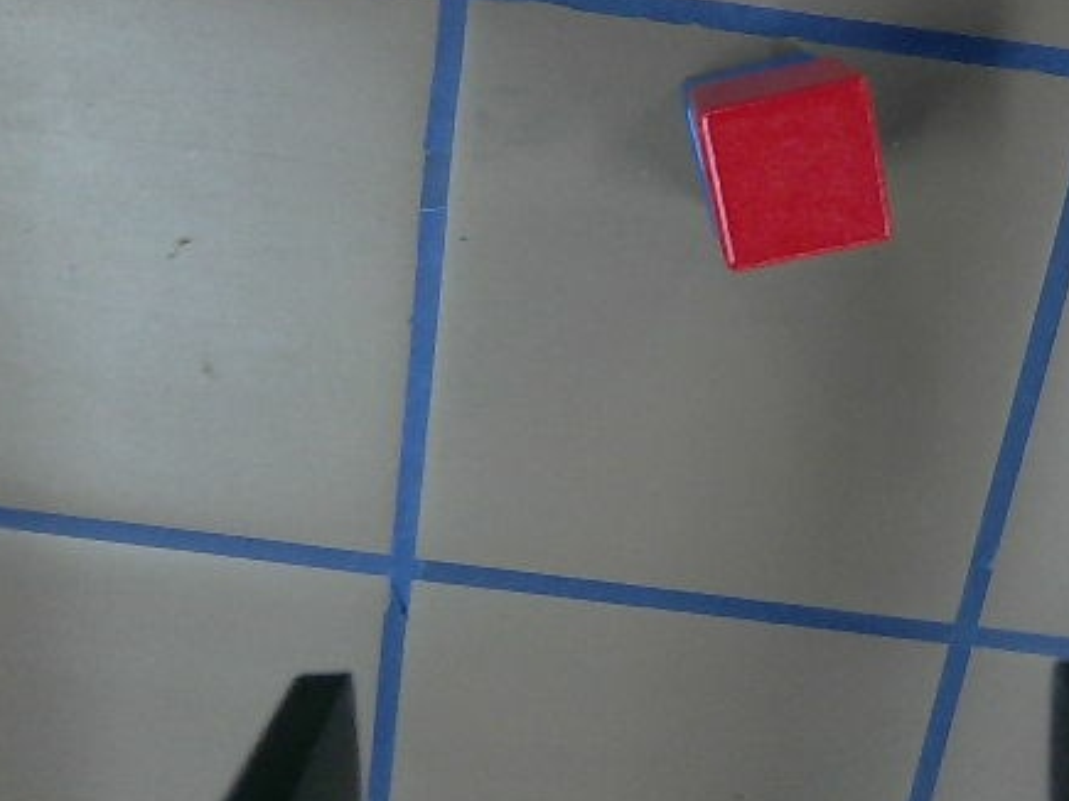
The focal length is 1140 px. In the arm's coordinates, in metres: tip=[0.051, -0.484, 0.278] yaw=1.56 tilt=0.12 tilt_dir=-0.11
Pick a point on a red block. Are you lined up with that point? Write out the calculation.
Red block: at (785, 131)
Spot straight below the gripper: (652, 258)
Offset right in the image: about 0.036 m
Offset up in the image: about 0.058 m
Image right, in the arm's axes = (cos(yaw), sin(yaw)) = (cos(1.56), sin(1.56)) = (0.011, 1.000)
Image up, in the arm's axes = (-sin(yaw), cos(yaw)) = (-1.000, 0.011)
Move = offset right * image right + offset up * image up = 0.036 * (0.011, 1.000) + 0.058 * (-1.000, 0.011) = (-0.058, 0.037) m
New position = tip + move = (0.051, -0.484) + (-0.058, 0.037) = (-0.007, -0.447) m
Length of the move = sqrt((-0.058)^2 + 0.037^2) = 0.069 m
Lined up (within 0.02 m)? 0.069 >= 0.02, so no
